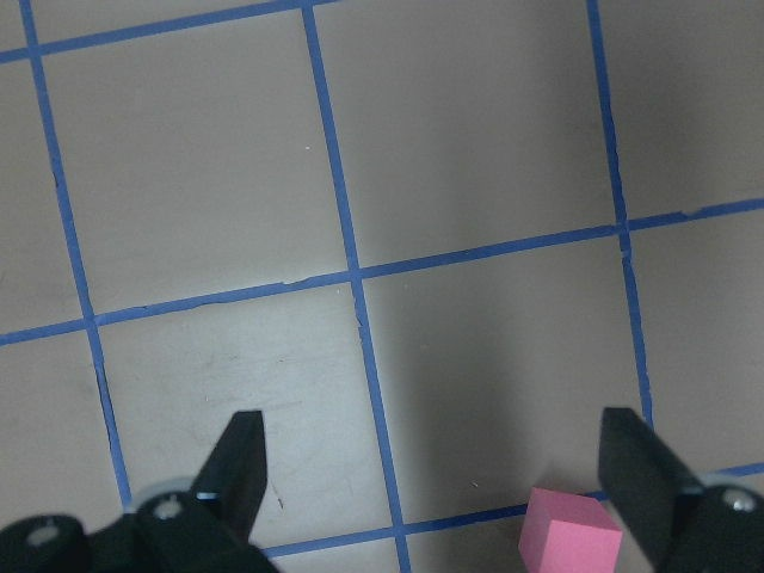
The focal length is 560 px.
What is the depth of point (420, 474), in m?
0.51
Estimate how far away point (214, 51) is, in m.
0.48
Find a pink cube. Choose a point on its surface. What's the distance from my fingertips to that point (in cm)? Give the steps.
Where the fingertips would meet: pixel (431, 420), depth ~ 15.9 cm
Pink cube: pixel (568, 536), depth ~ 44.8 cm
Forward = object depth - fingertip depth = 44.8 - 15.9 = 28.9 cm
Right of the fingertips ~ 13.1 cm
Down from the fingertips ~ 16.4 cm
Straight-line distance = sqrt(forward**2 + right**2 + down**2) = sqrt(28.9**2 + 13.1**2 + 16.4**2) = 35.7 cm
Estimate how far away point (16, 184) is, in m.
0.48
